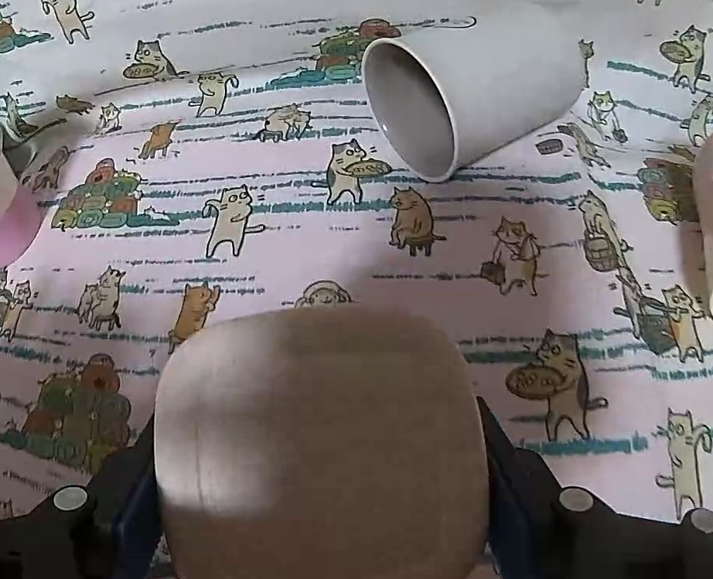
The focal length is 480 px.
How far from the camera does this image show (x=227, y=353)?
0.091 meters

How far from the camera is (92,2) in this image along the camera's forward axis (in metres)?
0.235

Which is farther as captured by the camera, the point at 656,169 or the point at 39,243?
the point at 39,243

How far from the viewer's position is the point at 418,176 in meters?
0.266

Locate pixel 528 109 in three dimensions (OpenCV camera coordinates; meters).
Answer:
(0.092, -0.094, 0.227)

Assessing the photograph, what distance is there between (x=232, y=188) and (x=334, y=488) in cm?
23.1

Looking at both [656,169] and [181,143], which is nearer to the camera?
[656,169]

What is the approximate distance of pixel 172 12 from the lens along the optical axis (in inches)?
9.79

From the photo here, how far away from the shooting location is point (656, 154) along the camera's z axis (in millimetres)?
280

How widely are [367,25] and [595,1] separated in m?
0.152

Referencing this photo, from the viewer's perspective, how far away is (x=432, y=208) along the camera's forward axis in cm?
25.1

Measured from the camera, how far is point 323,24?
0.870 feet

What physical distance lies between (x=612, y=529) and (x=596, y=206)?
0.679ft

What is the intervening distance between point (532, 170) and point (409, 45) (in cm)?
10.7

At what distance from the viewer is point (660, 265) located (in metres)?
0.221

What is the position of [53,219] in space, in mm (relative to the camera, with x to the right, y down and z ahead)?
(-213, -49, 284)

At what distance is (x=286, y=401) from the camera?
0.282 feet

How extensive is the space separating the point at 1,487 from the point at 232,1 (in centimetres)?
31.5

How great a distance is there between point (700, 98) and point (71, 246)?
0.471m

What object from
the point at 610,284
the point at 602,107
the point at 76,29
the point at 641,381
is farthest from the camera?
the point at 602,107

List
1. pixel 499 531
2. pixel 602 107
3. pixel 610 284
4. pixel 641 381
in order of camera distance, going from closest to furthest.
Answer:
pixel 499 531, pixel 641 381, pixel 610 284, pixel 602 107

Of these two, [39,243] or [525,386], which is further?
[39,243]

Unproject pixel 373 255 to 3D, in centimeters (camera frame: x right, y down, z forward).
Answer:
(0.9, -1.7, 24.1)
